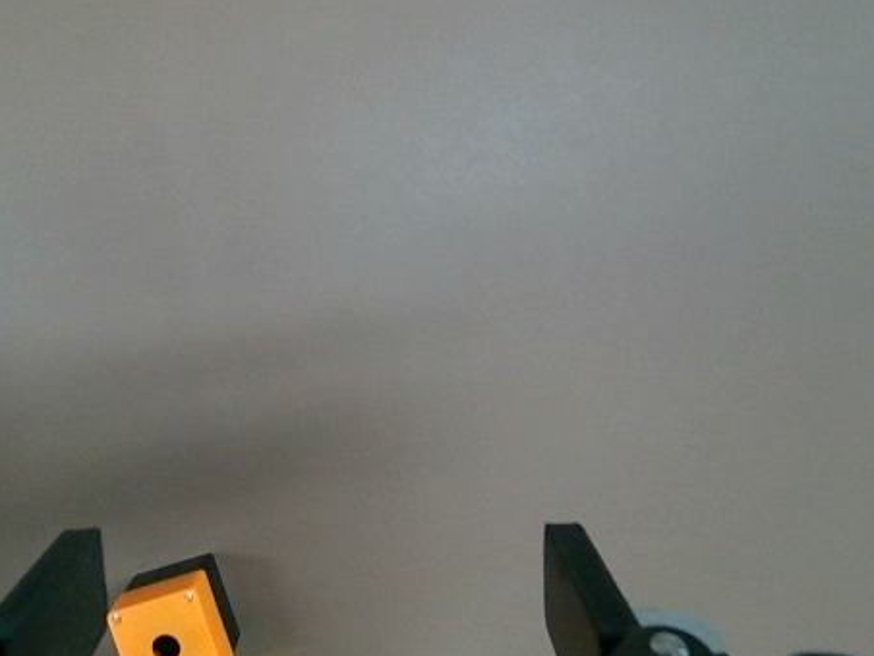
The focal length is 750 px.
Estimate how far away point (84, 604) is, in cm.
13.9
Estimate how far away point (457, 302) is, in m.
0.607
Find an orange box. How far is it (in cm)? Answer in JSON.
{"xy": [173, 627], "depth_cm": 55.9}
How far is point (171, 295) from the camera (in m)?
0.608
